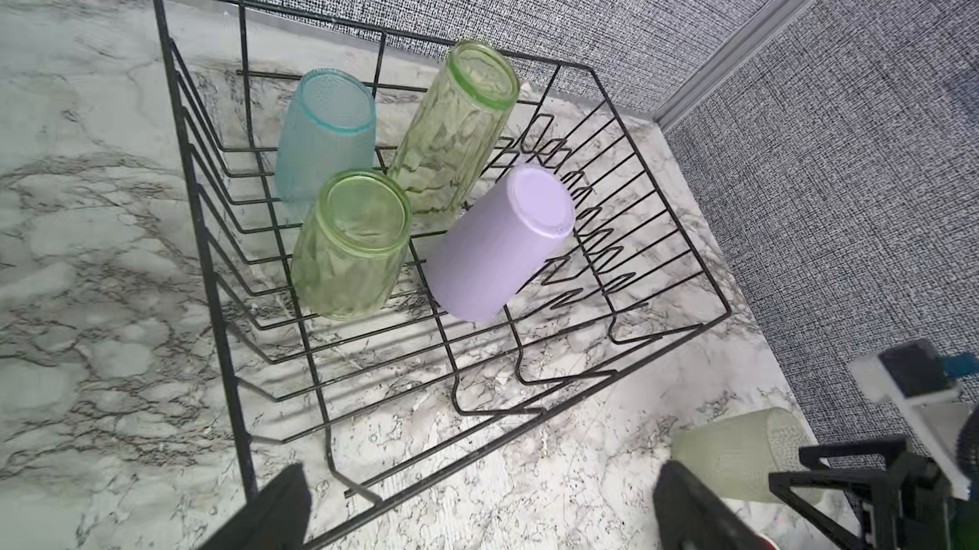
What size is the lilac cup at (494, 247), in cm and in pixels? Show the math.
Physical size ≈ 14.2 cm
Endpoints: (441, 305), (558, 180)
Apparent size = √((558 − 441)² + (305 − 180)²) = 171 px
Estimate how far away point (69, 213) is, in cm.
27.5
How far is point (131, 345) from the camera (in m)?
0.260
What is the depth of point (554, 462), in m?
0.373
